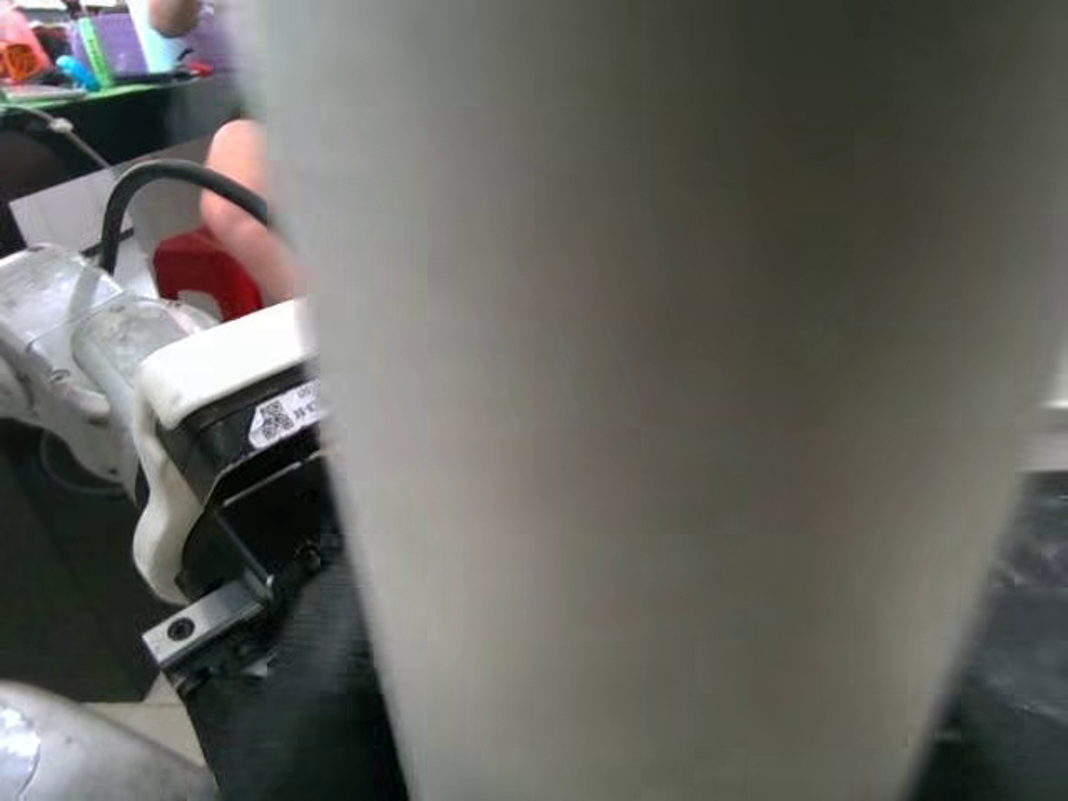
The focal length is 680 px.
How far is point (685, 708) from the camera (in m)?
0.063
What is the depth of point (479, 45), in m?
0.039
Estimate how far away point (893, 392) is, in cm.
4.5
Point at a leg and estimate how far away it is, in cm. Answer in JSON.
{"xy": [649, 401], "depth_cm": 4.8}
